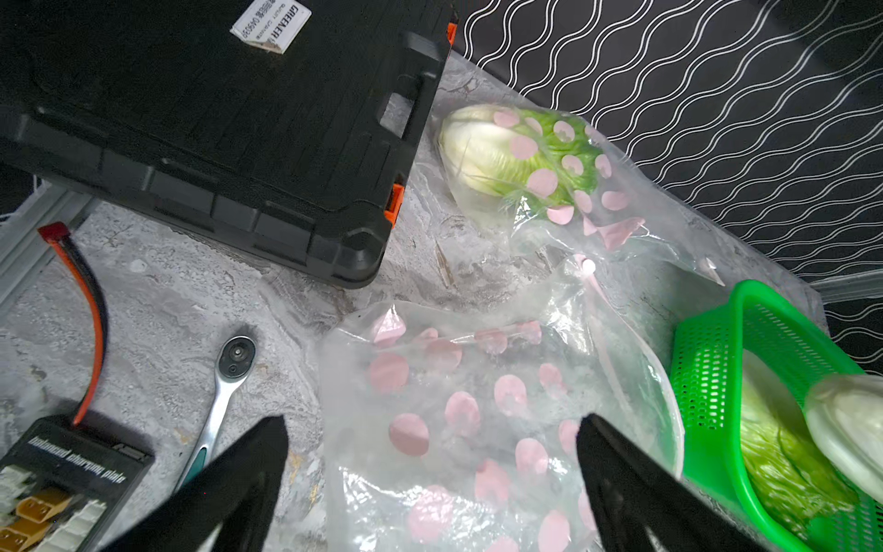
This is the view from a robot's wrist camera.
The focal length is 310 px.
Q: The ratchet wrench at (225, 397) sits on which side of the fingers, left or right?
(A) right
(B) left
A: B
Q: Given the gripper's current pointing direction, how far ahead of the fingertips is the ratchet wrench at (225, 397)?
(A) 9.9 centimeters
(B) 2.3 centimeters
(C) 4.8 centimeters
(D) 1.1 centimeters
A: A
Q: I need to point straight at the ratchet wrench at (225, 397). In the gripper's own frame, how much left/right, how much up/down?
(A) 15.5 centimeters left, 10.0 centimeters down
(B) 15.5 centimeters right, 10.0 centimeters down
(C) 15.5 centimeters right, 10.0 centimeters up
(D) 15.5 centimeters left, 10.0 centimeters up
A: A
